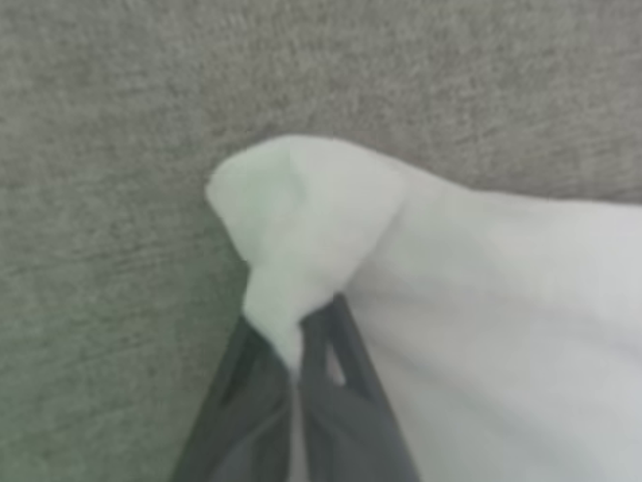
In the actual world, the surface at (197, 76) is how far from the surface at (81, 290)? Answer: 0.030 m
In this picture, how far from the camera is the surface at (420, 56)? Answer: 0.088 m
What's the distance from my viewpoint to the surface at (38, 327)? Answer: 0.080 m
